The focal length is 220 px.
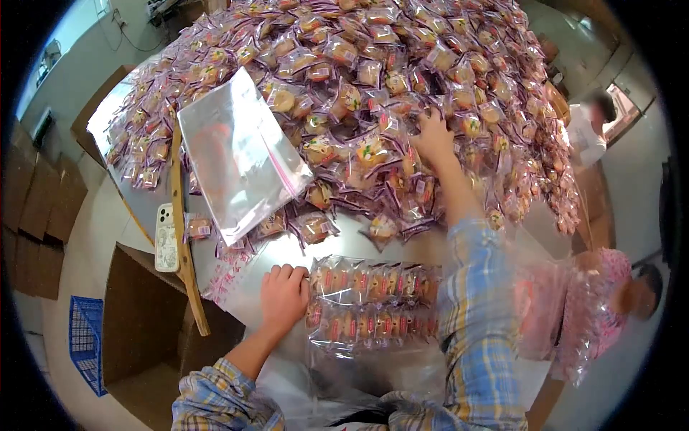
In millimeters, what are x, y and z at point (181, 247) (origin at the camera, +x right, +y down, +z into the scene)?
(-357, 77, 400)

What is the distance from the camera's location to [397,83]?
1.376 feet

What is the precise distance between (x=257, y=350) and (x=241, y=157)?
0.358 meters

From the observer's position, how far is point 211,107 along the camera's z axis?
17.33 inches

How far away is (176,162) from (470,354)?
2.270 feet

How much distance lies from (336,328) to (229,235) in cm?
27.1

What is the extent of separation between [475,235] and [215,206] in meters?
0.471

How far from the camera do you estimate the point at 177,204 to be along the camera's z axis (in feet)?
1.384

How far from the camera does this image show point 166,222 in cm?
42.0

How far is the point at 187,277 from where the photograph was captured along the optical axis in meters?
0.386

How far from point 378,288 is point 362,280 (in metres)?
0.037

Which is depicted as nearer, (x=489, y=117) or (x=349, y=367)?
(x=349, y=367)

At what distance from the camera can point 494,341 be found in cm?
17.5

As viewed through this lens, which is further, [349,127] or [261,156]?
[349,127]

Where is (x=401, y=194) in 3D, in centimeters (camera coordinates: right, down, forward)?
(12.1, -3.8, 42.7)

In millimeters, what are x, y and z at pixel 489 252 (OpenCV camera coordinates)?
(200, 52, 243)

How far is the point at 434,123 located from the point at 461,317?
387 mm

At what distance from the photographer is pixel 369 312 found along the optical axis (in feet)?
1.261

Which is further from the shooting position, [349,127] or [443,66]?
[349,127]

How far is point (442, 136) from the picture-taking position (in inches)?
16.19

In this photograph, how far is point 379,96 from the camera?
0.421m
